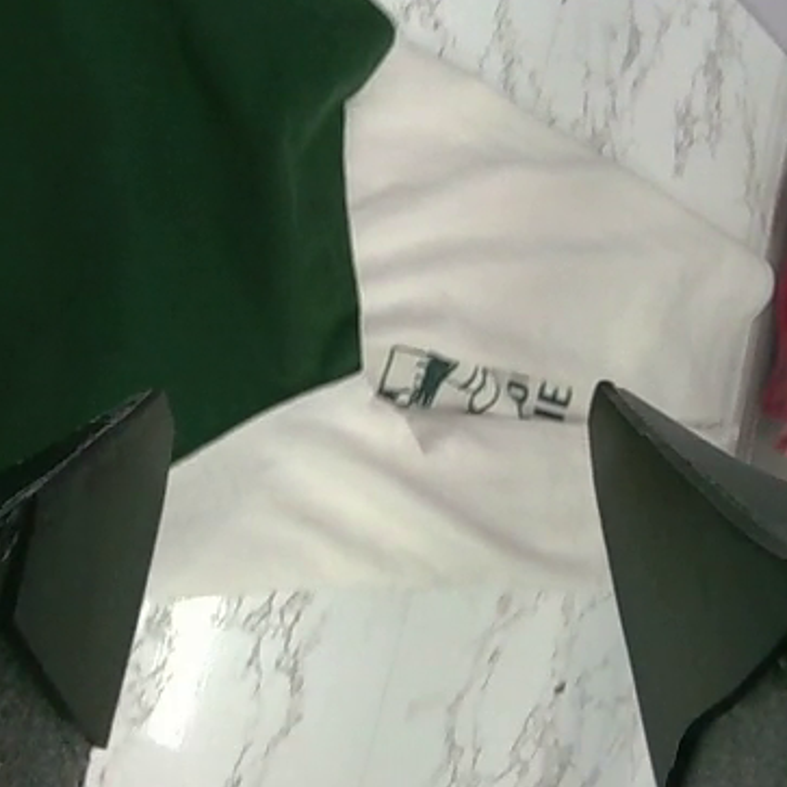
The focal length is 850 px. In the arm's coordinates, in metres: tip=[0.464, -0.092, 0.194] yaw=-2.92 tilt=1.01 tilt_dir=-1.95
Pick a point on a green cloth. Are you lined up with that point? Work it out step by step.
Green cloth: at (57, 198)
Going straight down, the gripper lands at: (29, 321)
Gap right in the picture: about 0.011 m
Gap up in the picture: about 0.041 m
Picture right, in the arm's axes = (cos(yaw), sin(yaw)) = (cos(-2.92), sin(-2.92)) = (-0.976, -0.220)
Picture up, in the arm's axes = (-sin(yaw), cos(yaw)) = (0.220, -0.976)
Move = gap right * picture right + gap up * picture up = 0.011 * (-0.976, -0.220) + 0.041 * (0.220, -0.976) = (-0.002, -0.042) m
Target = tip + move = (0.464, -0.092) + (-0.002, -0.042) = (0.462, -0.134) m
Distance to move = sqrt((-0.002)^2 + (-0.042)^2) = 0.042 m
Lined up (within 0.02 m)? 0.042 >= 0.02, so no
